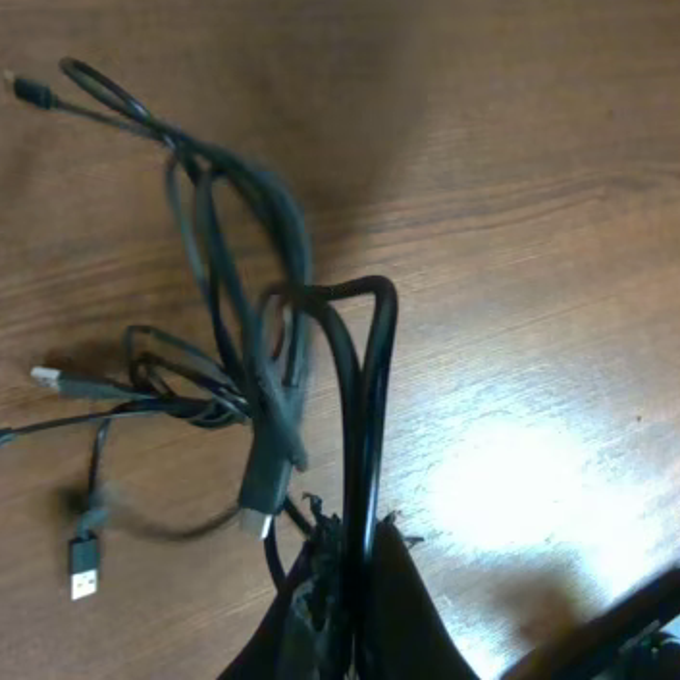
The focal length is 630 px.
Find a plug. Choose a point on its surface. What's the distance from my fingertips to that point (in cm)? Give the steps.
Where the fingertips would meet: at (361, 555), depth ≈ 9.5 cm
Plug: at (85, 546), depth ≈ 31.6 cm
Ahead = object depth - fingertip depth = 31.6 - 9.5 = 22.1 cm
Right of the fingertips ≈ -14.2 cm
Down from the fingertips ≈ 7.4 cm
Straight-line distance = √(ahead² + right² + down²) = √(22.1² + (-14.2)² + 7.4²) = 27.3 cm
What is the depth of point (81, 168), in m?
0.32
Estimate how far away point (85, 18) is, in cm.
32.0
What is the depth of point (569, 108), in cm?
46.3
